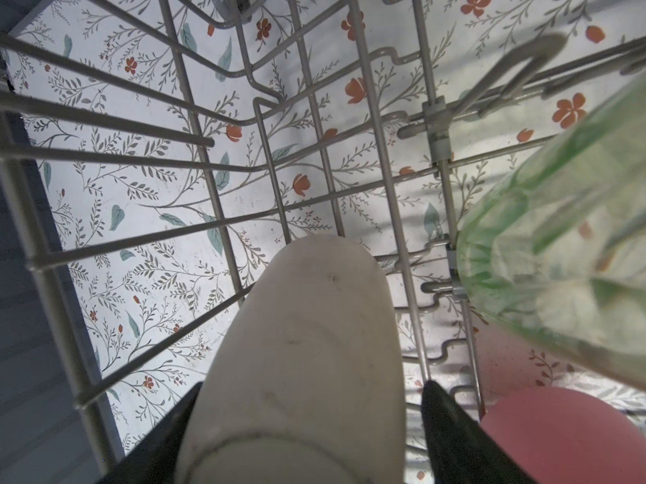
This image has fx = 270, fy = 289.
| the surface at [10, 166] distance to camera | 2.9 inches |
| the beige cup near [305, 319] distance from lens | 3.3 inches |
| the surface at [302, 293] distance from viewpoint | 3.7 inches |
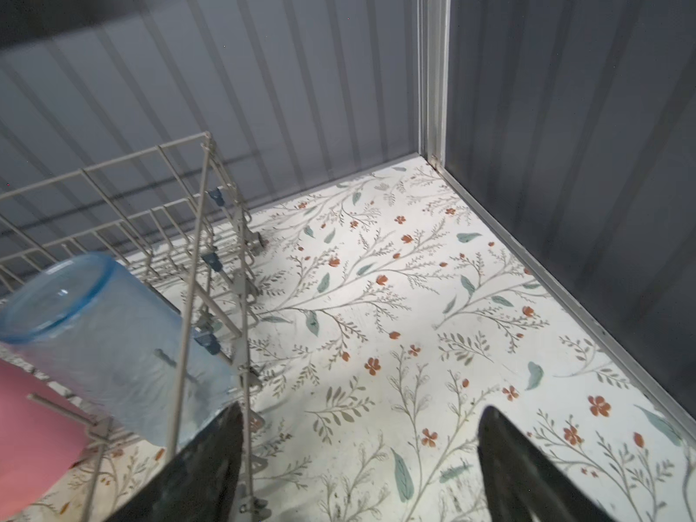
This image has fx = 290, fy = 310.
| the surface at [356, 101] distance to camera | 19.0 inches |
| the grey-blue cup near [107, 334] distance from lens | 7.2 inches |
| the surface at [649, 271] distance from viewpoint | 9.8 inches |
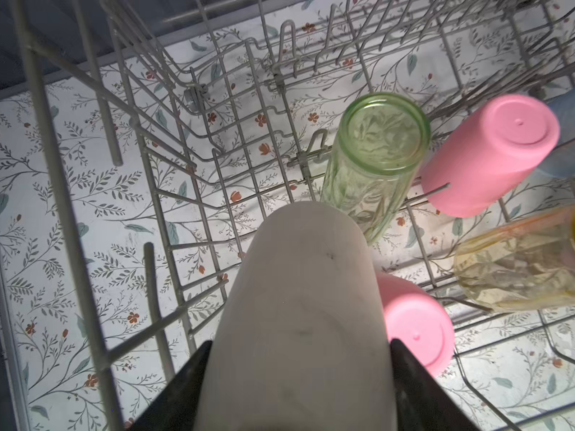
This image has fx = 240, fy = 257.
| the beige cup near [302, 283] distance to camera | 3.2 inches |
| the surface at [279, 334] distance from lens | 2.8 inches |
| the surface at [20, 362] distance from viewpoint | 13.4 inches |
